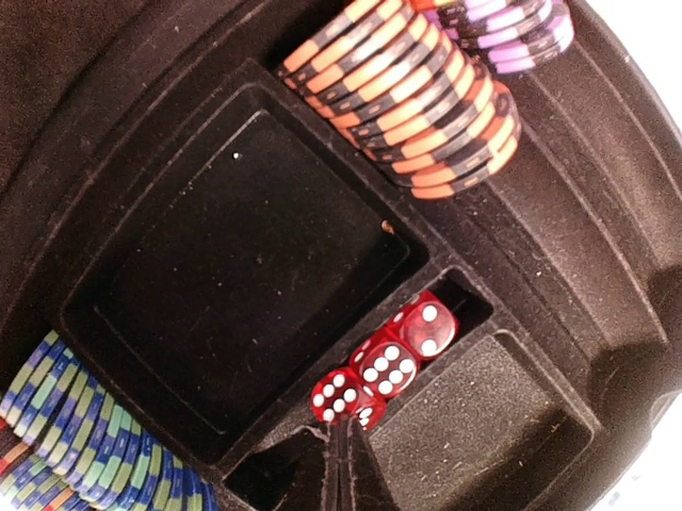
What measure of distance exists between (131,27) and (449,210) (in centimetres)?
10.4

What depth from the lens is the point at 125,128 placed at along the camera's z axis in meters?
0.07

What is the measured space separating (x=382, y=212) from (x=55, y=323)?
10.8 cm

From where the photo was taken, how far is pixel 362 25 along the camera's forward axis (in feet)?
0.23

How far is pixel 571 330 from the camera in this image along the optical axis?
115 mm

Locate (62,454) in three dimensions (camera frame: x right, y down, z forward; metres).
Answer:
(-0.081, 0.060, 0.074)

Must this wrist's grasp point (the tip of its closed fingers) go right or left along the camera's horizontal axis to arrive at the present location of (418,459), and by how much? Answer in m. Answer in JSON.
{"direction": "right", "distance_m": 0.029}

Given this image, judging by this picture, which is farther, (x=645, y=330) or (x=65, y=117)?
(x=645, y=330)

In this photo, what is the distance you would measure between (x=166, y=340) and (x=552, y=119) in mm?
155

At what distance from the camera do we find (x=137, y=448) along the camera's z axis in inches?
3.41

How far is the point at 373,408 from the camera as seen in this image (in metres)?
0.10

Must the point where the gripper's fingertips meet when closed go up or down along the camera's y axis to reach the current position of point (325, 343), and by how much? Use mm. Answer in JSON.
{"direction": "up", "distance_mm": 24}

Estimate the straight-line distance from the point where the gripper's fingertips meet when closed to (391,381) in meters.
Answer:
0.02

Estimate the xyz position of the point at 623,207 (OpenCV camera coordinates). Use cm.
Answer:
(11.3, -1.7, 11.2)

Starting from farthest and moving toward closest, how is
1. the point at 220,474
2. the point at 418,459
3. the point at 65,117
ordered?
the point at 418,459 → the point at 220,474 → the point at 65,117

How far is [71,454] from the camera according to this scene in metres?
0.07

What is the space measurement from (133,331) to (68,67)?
0.09 meters

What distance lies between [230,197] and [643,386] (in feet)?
0.54

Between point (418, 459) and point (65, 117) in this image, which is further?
point (418, 459)

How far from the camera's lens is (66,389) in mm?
81

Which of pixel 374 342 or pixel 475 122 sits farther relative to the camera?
pixel 374 342

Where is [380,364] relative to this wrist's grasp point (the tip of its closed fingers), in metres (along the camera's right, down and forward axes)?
(0.012, -0.020, 0.003)

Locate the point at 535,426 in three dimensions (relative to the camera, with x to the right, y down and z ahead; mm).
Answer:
(78, 69, 117)

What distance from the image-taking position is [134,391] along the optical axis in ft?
0.32

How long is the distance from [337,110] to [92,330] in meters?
0.10

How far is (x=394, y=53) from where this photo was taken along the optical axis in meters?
0.07

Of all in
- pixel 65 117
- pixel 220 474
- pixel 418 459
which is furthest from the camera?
pixel 418 459
